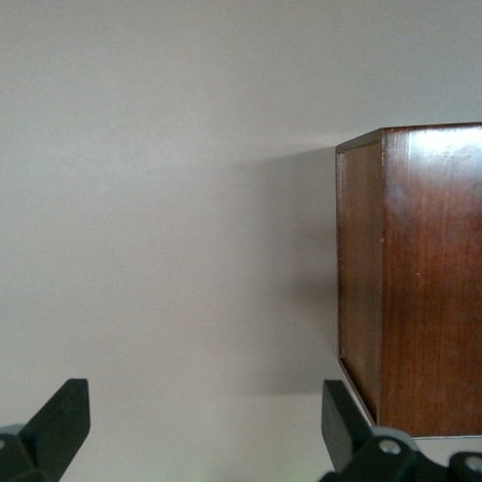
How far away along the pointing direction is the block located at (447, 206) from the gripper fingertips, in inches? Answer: Looks like 9.8 in.
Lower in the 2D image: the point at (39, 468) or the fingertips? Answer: The point at (39, 468) is lower in the 2D image.
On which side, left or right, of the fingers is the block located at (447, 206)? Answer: Right!
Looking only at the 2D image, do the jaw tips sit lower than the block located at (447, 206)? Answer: Yes.
